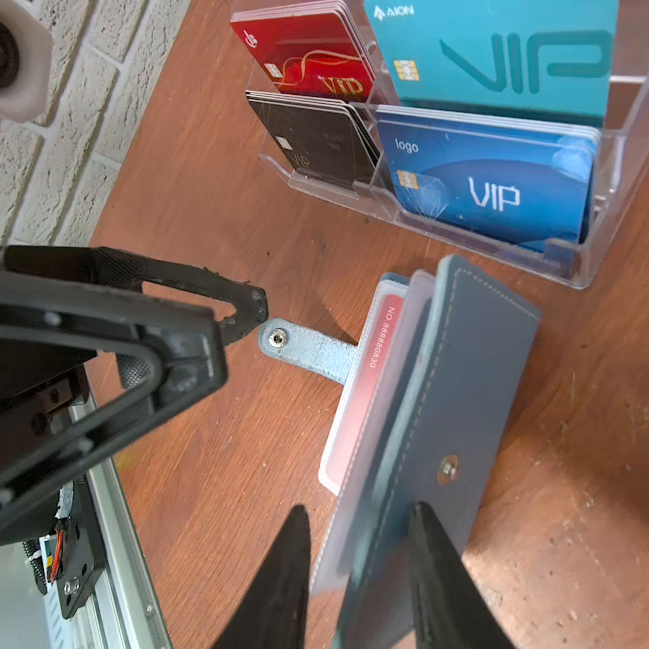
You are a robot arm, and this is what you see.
Prompt: Is the strap at <310, 350> to the gripper's left or to its right?
Response: left

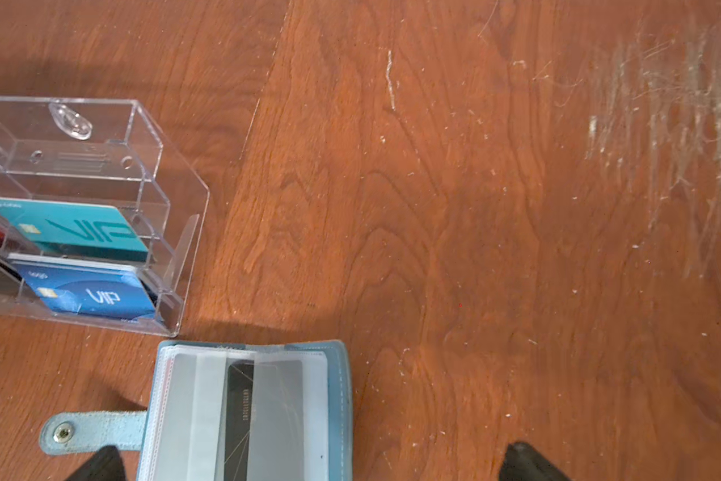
Prompt: Is the black VIP card at <262, 464> to the gripper's left or to its right?
Response: left

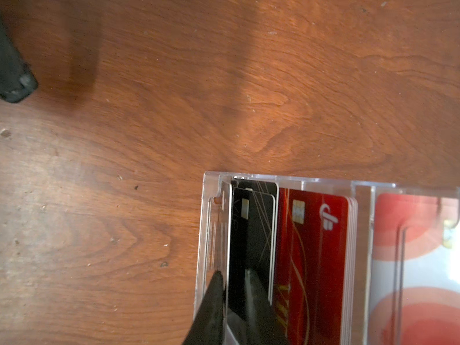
Prompt: Is the red credit card at <314, 256> to the gripper's left or to its right?
Response: right

